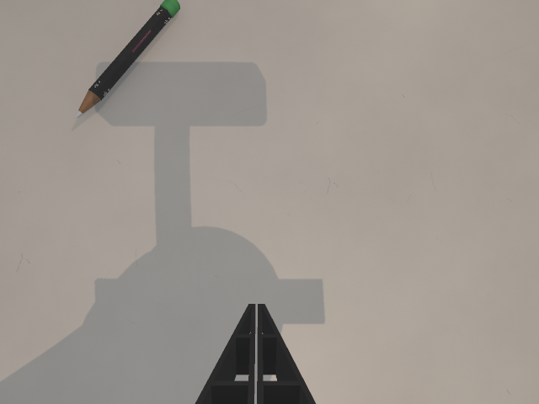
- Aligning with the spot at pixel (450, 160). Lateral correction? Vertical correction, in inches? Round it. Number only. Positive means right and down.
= [+5, -1]
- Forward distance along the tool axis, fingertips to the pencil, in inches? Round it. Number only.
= 5
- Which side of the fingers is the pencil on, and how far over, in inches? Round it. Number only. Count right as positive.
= -3
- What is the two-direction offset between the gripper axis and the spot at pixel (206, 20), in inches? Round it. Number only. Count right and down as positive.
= [-1, -5]
